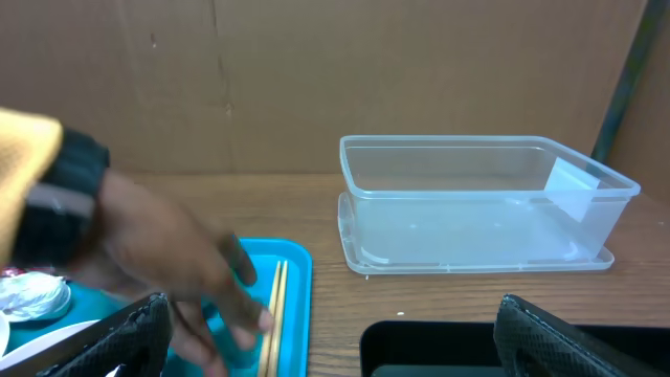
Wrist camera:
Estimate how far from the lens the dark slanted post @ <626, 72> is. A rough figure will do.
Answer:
about 58 centimetres
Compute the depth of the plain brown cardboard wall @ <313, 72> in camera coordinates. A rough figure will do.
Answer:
about 56 centimetres
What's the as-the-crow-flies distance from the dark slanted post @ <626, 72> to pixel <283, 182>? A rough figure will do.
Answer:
about 62 centimetres
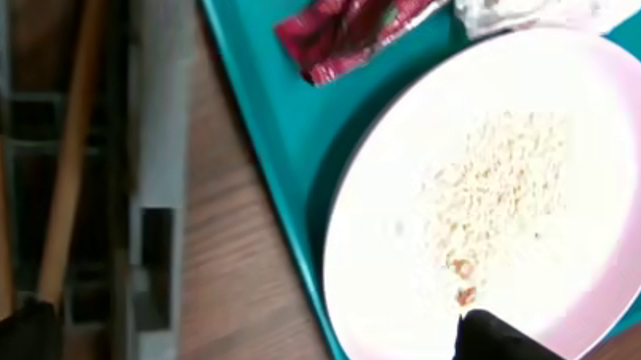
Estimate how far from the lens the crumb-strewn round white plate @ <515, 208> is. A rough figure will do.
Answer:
about 26 centimetres
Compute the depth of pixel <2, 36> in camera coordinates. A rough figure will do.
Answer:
about 16 centimetres
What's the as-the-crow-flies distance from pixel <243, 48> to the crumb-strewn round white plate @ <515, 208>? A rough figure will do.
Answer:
about 15 centimetres
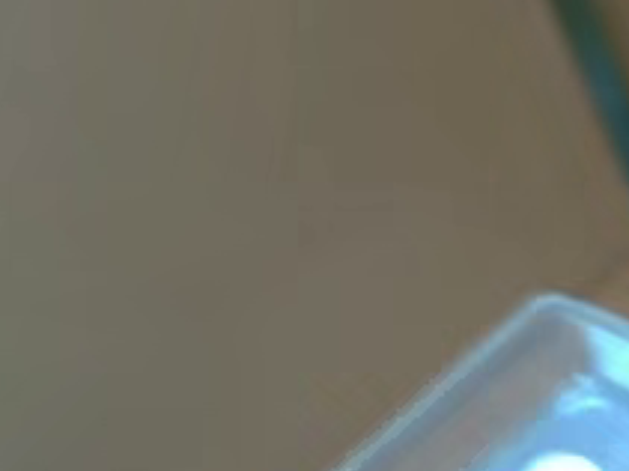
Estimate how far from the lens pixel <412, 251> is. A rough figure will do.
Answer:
about 87 centimetres
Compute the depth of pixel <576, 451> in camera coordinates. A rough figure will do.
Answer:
about 80 centimetres
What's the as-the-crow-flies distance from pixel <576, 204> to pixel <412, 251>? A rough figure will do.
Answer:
about 18 centimetres
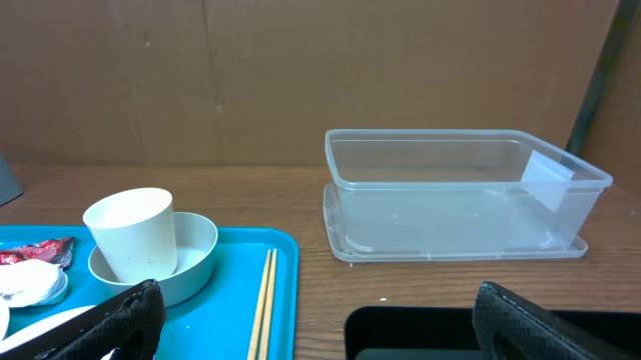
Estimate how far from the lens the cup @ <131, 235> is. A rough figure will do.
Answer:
about 29 centimetres
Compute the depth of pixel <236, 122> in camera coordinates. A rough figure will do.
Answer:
about 60 centimetres
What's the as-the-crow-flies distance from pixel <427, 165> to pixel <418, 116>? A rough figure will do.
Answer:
about 13 centimetres
